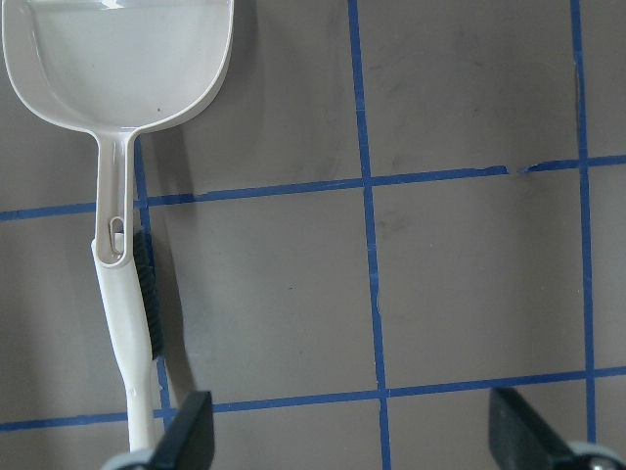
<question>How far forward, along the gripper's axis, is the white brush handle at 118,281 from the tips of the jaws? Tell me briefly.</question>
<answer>About 28.5cm, forward only.</answer>
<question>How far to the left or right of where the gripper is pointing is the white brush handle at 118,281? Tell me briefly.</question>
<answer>For the white brush handle at 118,281: 20.6cm to the left.</answer>
